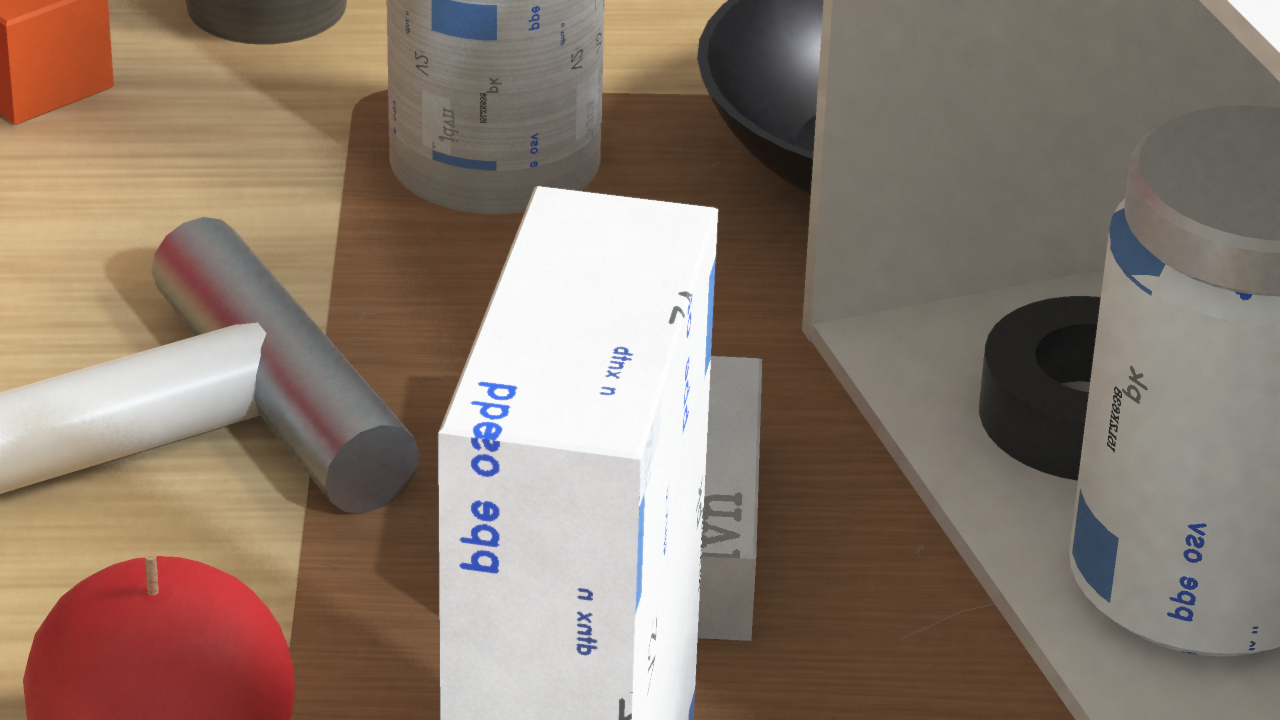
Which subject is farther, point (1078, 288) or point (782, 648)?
point (1078, 288)

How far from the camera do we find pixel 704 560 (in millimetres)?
850

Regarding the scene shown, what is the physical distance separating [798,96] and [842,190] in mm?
123

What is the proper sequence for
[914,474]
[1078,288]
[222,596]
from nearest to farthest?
1. [222,596]
2. [914,474]
3. [1078,288]

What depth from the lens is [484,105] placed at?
3.280 ft

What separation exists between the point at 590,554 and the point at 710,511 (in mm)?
214

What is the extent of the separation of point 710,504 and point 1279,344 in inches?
5.94

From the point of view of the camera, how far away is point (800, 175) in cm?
99.5

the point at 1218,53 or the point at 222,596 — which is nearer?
the point at 222,596

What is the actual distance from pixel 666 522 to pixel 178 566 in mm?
155

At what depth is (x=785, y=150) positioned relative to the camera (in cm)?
98.8

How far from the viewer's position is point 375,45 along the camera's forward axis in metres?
1.10

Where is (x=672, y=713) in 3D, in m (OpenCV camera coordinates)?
(0.007, 0.075, 0.740)

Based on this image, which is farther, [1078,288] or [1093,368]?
[1078,288]

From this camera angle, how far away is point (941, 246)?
970mm

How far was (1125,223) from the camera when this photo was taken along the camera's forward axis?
2.690 ft

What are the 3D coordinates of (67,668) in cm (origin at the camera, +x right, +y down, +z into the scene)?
(-12.7, 6.9, 77.7)

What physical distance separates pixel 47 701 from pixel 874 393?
263mm

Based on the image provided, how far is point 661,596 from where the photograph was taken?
69.5cm

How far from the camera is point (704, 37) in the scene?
1037 mm

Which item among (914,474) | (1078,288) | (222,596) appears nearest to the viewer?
(222,596)

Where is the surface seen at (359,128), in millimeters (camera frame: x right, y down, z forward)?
(-85, -70, 1058)

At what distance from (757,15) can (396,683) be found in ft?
0.97
